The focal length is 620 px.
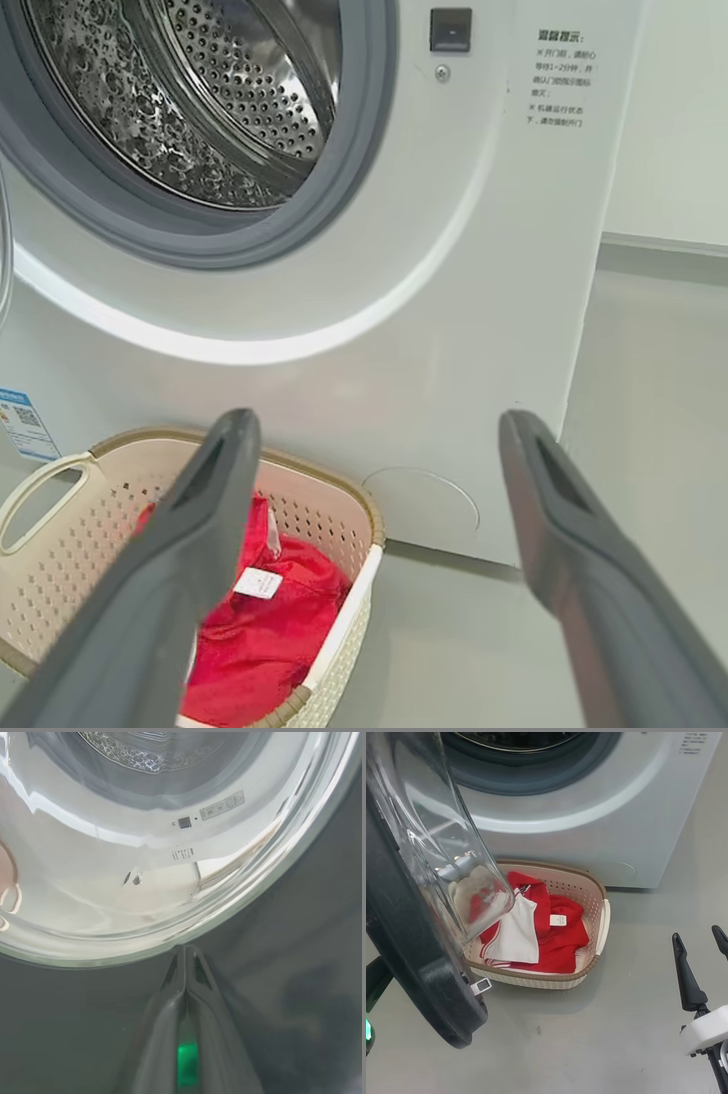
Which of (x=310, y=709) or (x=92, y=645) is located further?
(x=310, y=709)

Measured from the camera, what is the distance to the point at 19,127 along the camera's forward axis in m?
0.464

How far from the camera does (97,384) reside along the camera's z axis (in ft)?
1.850

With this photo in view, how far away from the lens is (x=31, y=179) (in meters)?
0.475

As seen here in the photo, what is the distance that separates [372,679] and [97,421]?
36.0 cm

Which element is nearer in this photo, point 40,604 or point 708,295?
point 40,604

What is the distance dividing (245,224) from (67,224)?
15.2cm

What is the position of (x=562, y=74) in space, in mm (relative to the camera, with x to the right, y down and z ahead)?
(101, -147, 326)

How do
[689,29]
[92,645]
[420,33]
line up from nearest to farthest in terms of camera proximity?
[92,645] < [420,33] < [689,29]

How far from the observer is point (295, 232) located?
1.432 ft

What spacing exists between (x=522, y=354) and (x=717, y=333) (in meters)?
0.651

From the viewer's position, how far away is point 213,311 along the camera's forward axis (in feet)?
1.625

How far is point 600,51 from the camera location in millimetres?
317

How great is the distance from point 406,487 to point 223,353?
19.4 centimetres

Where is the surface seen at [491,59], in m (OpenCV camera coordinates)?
(0.068, -0.164, 0.344)

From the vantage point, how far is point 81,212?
48.0cm

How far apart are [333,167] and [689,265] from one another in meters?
0.911

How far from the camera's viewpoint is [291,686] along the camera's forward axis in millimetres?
449

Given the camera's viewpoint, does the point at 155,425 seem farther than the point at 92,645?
Yes

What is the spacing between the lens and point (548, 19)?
315 millimetres

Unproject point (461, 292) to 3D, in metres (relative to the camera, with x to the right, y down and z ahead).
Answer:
(0.063, -0.047, 0.407)

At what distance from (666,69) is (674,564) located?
667mm

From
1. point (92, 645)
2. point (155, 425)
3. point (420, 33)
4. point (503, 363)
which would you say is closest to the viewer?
point (92, 645)
